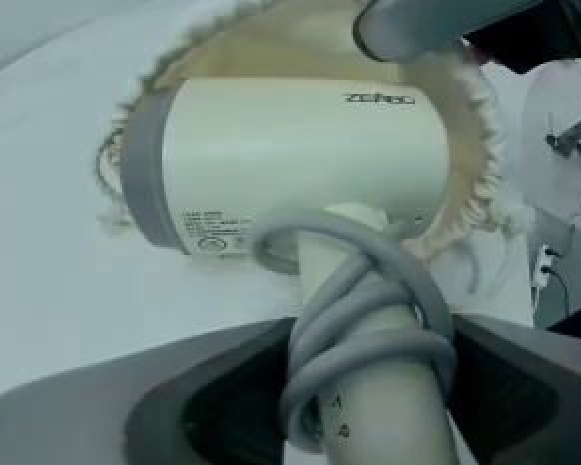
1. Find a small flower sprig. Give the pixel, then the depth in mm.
not in frame
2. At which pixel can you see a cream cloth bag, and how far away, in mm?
(480, 144), 112 millimeters
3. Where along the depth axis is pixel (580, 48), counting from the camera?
89 millimeters
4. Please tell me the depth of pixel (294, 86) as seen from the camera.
98 millimeters
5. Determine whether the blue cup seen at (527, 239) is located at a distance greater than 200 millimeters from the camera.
no blue cup visible
